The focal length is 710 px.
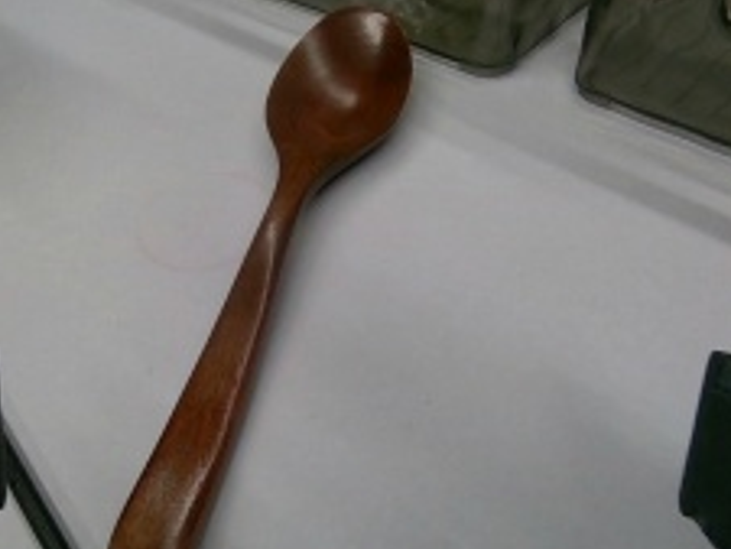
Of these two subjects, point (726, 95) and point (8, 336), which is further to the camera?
point (726, 95)

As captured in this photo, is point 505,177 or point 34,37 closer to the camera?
point 505,177

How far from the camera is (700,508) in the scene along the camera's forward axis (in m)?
0.09

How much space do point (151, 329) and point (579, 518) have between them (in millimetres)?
104

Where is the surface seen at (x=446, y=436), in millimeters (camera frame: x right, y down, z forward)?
(16, 34, 148)

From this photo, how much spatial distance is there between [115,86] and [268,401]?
5.65 inches

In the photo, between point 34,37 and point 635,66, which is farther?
point 34,37

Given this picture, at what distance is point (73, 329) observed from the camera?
0.17 meters

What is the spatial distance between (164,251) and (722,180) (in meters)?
0.14

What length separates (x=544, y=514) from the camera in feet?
0.45

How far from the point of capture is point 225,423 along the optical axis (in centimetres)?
14.5

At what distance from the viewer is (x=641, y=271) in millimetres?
174

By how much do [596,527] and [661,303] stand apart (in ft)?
0.19

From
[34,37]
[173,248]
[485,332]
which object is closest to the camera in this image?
[485,332]

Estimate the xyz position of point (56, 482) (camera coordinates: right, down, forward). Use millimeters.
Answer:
(-67, 45, 144)

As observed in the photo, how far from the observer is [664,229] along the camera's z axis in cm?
18.2

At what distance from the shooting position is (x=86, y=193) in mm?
204

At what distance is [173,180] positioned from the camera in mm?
205

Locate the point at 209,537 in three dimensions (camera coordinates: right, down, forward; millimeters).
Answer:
(-31, 53, 135)

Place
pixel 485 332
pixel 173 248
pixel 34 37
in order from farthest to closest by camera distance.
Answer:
pixel 34 37 > pixel 173 248 > pixel 485 332

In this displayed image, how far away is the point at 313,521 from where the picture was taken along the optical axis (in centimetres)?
13.7

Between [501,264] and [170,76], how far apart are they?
13.7 cm

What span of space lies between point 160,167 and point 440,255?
0.295ft
